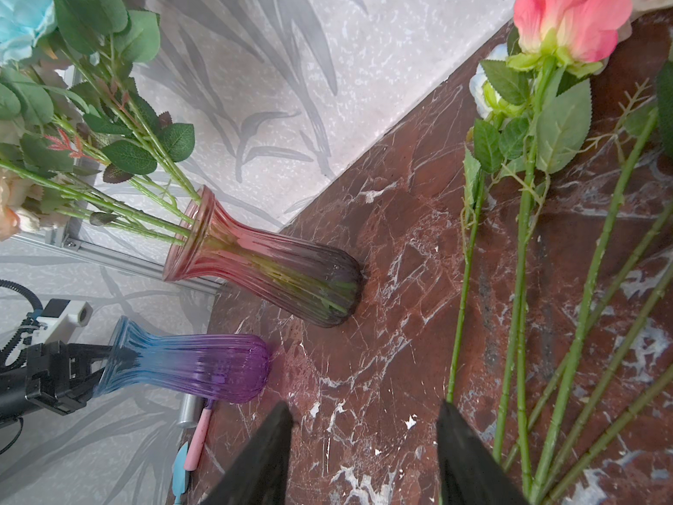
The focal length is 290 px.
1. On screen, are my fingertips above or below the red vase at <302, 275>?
below
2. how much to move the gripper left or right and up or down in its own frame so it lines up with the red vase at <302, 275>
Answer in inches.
left by 2.9, down by 3.9
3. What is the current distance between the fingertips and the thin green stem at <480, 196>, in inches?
9.7
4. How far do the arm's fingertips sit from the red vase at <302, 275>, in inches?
10.6
